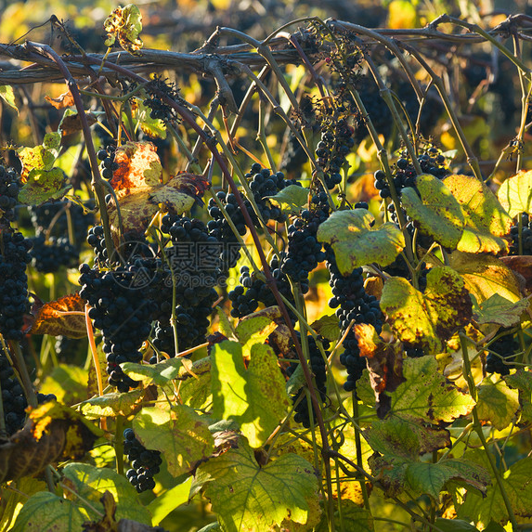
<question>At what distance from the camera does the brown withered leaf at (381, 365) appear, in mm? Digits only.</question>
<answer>1134</answer>
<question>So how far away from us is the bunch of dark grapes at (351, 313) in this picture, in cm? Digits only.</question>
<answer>118.7</answer>
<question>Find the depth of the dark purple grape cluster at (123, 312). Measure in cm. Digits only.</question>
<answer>115.6</answer>
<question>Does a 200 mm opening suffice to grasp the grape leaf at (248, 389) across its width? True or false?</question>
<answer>True</answer>
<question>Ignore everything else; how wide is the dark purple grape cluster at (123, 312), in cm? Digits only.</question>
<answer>7.4</answer>
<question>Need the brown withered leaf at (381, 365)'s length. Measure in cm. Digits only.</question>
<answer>9.6</answer>
